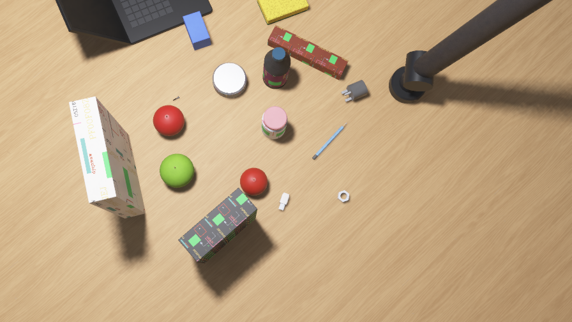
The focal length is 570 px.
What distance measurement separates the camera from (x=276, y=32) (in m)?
1.45

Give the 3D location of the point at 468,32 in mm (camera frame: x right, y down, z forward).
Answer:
(352, -248, 1109)

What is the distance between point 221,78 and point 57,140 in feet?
1.40

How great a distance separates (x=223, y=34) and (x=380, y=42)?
409 mm

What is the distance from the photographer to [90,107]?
108.7 cm

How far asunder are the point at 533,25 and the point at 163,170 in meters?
1.05

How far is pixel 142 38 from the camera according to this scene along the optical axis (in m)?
1.45

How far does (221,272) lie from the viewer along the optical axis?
1363 mm

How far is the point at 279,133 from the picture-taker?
137.3cm

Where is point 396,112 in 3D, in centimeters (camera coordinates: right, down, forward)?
(28.3, -12.3, 146.8)

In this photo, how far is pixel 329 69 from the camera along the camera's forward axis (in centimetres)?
143.7

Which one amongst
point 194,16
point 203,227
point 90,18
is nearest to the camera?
point 203,227

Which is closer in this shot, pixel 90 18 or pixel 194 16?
pixel 90 18

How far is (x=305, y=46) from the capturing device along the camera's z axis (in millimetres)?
1443

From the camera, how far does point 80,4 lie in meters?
1.33

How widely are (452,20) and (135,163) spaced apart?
2.968ft

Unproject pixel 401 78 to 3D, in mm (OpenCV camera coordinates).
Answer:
(286, -204, 1427)

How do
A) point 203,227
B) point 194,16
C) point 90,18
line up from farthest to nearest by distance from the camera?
point 194,16 > point 90,18 > point 203,227

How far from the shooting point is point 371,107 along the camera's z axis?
4.808 feet

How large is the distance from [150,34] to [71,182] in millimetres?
414

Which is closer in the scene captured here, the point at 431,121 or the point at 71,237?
the point at 71,237

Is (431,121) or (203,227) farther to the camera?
(431,121)

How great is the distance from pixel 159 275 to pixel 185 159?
0.920 ft
